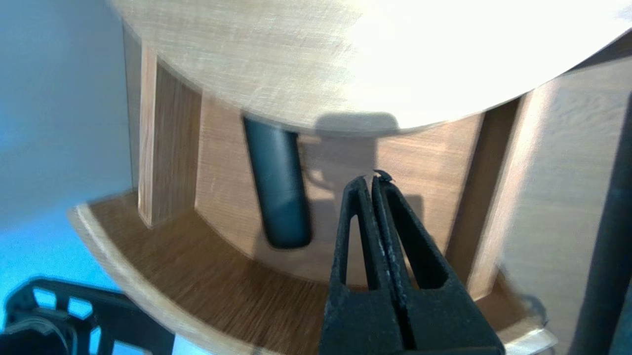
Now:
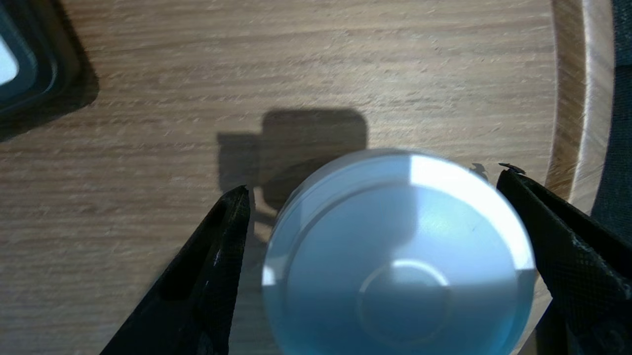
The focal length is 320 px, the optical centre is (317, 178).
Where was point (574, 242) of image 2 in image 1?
on the gripper
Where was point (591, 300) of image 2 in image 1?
on the gripper
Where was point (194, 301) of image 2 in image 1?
on the gripper
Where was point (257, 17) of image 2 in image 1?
out of view
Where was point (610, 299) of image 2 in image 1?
on the gripper
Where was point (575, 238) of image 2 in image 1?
on the gripper
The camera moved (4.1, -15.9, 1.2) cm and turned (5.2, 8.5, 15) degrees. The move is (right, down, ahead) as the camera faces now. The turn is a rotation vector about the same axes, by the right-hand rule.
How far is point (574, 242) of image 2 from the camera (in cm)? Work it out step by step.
Same point in image 1: it moves with the camera, so can't triangulate
Estimated depth ≈ 7.0 cm
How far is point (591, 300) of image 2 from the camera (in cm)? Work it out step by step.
Same point in image 1: it moves with the camera, so can't triangulate
Estimated depth ≈ 6.5 cm
